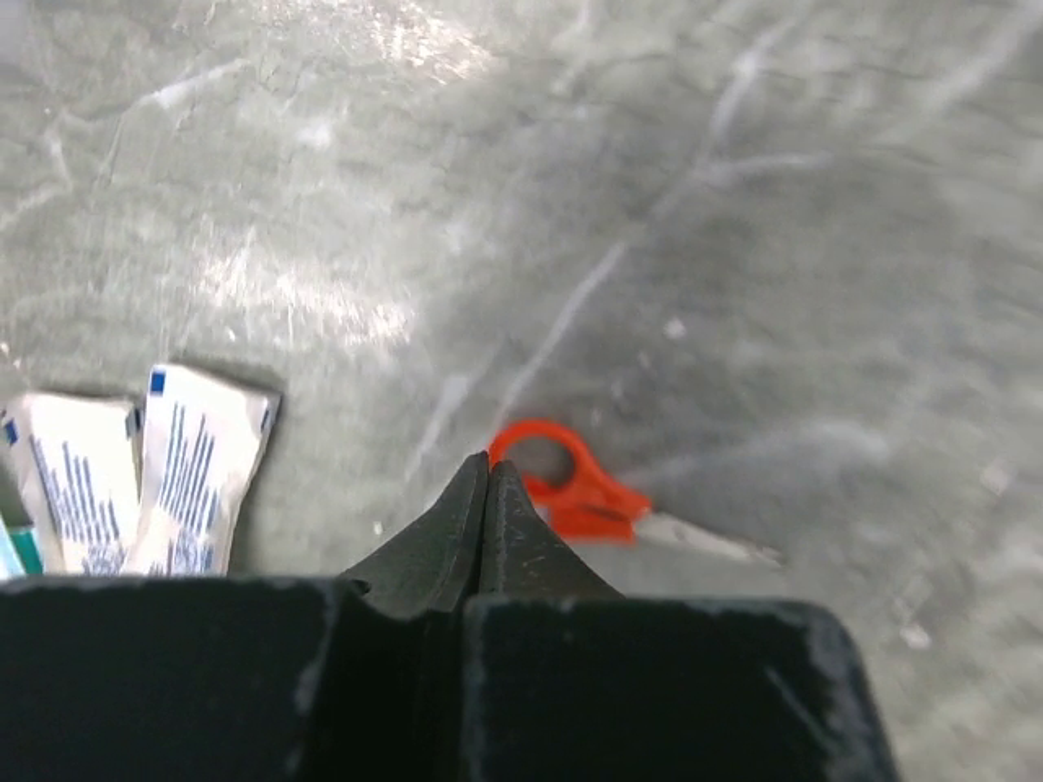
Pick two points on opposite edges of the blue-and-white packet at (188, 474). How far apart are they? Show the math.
Actual size ≈ 2.7 cm
Edge pixels: (143, 467), (248, 484)
Size in pixels = sqrt((248 - 143)^2 + (484 - 467)^2) = 106 px
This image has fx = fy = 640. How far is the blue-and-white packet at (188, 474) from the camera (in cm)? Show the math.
Depth = focal length * actual size / size in pixels = 640 * 2.7 / 106 = 16.3 cm
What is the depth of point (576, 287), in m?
0.15
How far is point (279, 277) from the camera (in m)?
0.15
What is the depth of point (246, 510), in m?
0.17
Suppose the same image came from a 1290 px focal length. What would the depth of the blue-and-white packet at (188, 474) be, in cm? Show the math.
Depth = focal length * actual size / size in pixels = 1290 * 2.7 / 106 = 32.9 cm
